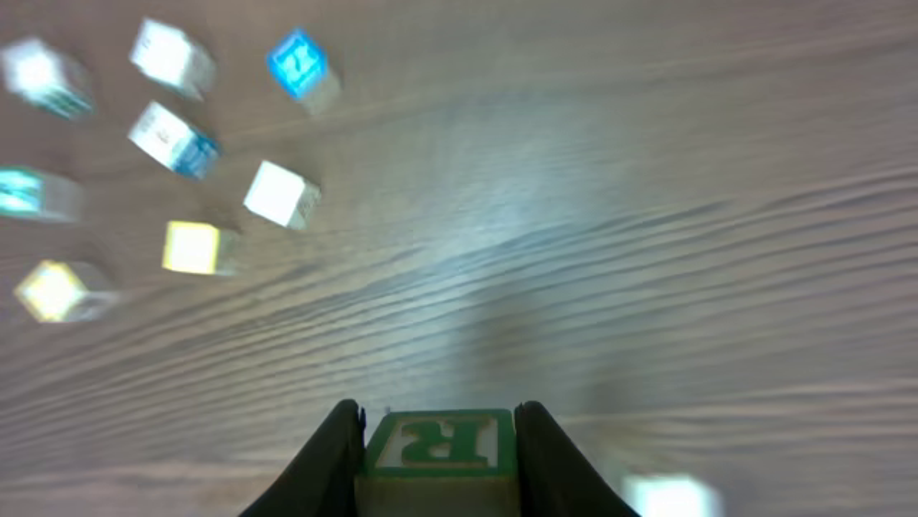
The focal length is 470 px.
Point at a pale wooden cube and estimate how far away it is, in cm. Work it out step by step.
Location: (281, 198)
Opposite edges: (252, 182), (312, 210)
Span in the image = √((312 − 252)² + (210 − 182)²) = 66 px
Physical span ≈ 4.0 cm
Depth = focal length × physical span / span in the image = 470 × 4.0 / 66 = 28.5 cm
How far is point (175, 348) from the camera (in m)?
0.32
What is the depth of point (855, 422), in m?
0.28
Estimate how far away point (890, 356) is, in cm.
27.9
